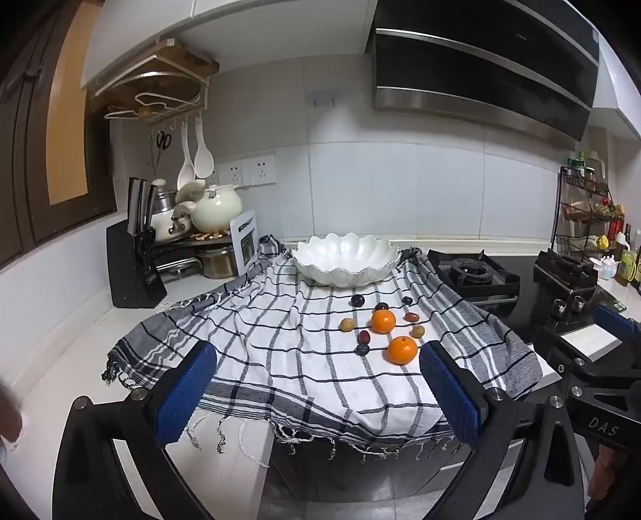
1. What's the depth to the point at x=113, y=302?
52.1 cm.
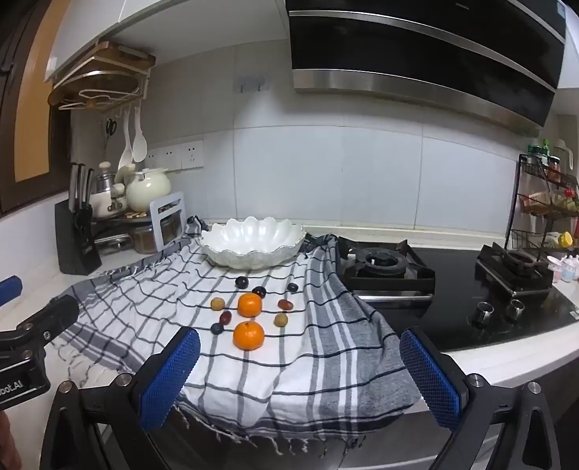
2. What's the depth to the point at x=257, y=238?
73.6 cm.
